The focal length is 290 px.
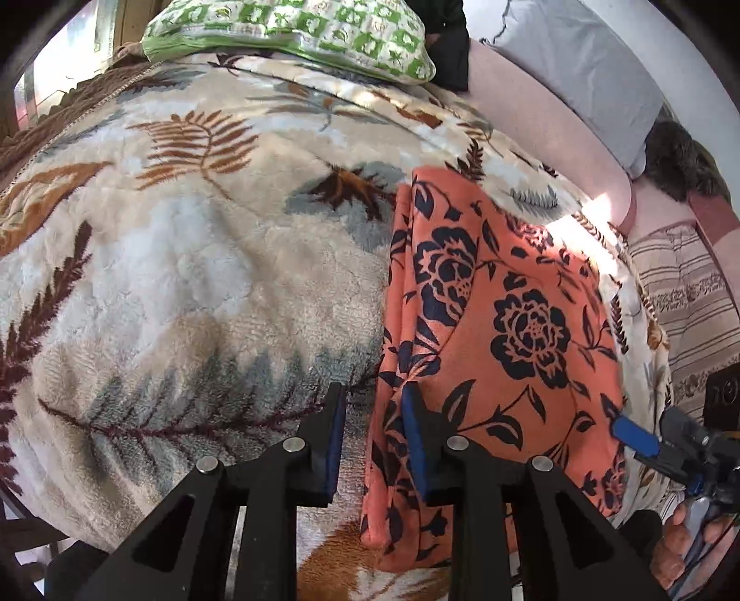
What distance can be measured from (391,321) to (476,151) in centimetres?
37.0

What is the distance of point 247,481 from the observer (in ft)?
0.215

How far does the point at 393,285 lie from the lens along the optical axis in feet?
0.562

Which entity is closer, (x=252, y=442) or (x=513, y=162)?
(x=252, y=442)

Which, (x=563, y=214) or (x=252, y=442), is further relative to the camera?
(x=563, y=214)

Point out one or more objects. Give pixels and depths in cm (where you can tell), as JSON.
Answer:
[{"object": "leaf-patterned blanket", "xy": [184, 277], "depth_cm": 12.4}, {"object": "grey pillow", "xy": [577, 69]}, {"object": "green-and-white patterned pillow", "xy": [296, 36]}, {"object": "striped cloth", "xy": [684, 296]}]

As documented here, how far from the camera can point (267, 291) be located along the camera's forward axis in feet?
0.474

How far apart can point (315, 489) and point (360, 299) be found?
4.67 inches

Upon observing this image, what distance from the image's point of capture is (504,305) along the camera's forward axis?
0.515ft

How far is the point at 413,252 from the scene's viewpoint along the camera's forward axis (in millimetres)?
164

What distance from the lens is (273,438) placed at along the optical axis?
11.8 cm

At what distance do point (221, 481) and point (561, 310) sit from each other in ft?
0.726

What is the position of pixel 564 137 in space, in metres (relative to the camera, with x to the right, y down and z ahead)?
(0.465, -0.429, 0.452)

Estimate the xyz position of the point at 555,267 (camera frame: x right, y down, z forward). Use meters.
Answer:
(0.160, -0.043, 0.203)

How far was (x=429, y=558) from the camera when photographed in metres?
0.090

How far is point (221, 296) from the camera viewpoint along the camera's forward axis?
13.0cm

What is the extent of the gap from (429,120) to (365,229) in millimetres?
293

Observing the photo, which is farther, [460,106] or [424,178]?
[460,106]
